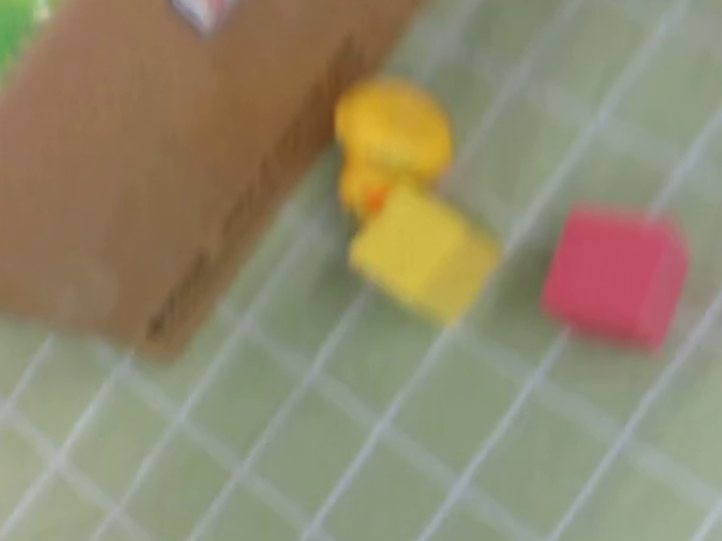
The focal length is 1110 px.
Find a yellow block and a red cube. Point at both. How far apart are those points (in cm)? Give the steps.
Yellow block: at (421, 252), depth ≈ 41.0 cm
Red cube: at (619, 267), depth ≈ 37.7 cm
Difference in the image plane ≈ 6.8 cm
Depth difference = 41.0 - 37.7 = 3.3 cm
Distance = sqrt(difference in the image plane^2 + depth difference^2) = sqrt(6.8^2 + 3.3^2) = 7.6 cm
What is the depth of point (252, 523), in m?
0.450
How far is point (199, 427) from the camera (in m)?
0.472
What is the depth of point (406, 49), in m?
0.480
